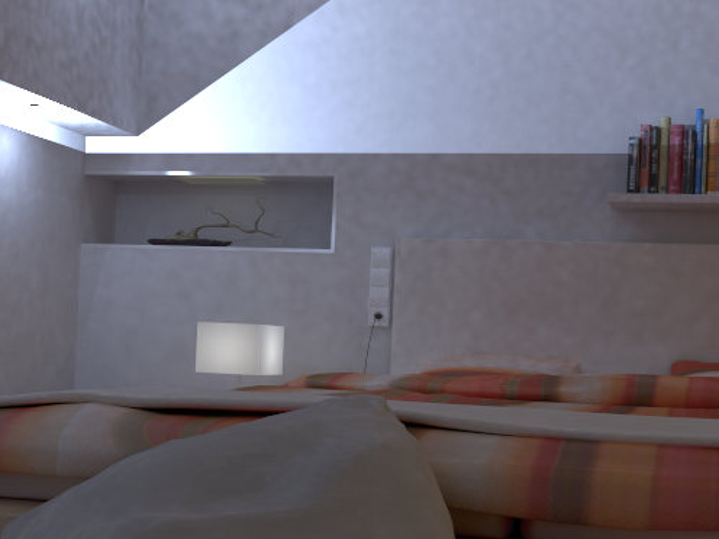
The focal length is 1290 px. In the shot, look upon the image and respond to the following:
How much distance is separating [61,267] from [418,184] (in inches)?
54.4

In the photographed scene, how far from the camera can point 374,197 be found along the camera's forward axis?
4720mm

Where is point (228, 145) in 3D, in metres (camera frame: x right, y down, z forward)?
(-0.50, -0.47, 4.87)

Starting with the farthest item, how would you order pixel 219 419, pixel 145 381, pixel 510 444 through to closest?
pixel 145 381
pixel 219 419
pixel 510 444

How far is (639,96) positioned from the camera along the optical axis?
451 centimetres

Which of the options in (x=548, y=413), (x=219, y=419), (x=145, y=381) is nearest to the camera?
(x=219, y=419)

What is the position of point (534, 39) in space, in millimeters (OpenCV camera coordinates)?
(615, -809, 4616)

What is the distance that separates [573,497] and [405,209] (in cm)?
315

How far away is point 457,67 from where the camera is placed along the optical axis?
184 inches

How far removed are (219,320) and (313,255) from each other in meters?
0.44

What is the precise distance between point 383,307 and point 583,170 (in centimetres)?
86

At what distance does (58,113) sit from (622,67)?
1.98 m

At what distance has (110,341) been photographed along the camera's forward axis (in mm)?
4938

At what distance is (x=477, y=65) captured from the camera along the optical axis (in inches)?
183

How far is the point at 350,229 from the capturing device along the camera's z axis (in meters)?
4.73

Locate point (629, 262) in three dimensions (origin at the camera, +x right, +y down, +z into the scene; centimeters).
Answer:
(91, -2, 438)

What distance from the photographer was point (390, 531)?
140 centimetres

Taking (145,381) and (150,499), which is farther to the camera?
(145,381)

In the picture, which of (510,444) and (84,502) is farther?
(510,444)

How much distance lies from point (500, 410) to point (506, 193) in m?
2.61

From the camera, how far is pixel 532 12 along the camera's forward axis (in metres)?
4.62

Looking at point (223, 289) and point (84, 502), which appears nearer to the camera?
point (84, 502)

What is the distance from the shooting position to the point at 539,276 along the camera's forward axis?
445cm
